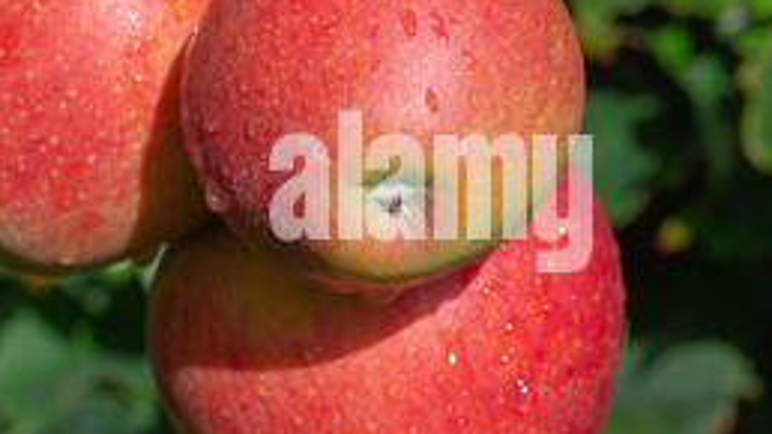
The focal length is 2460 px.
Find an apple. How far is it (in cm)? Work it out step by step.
Pixel: (393, 390)
Edges: (160, 390), (608, 384)
Apparent size = sqrt((608 - 160)^2 + (390 - 384)^2) = 448 px
Actual size: about 7.4 cm
Depth = focal length * actual size / apparent size = 2460 * 7.4 / 448 = 40.6 cm
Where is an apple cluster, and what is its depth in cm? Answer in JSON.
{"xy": [181, 130], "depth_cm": 39.9}
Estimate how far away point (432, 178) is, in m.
0.367
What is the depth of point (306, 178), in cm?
36.8
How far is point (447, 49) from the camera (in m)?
0.366
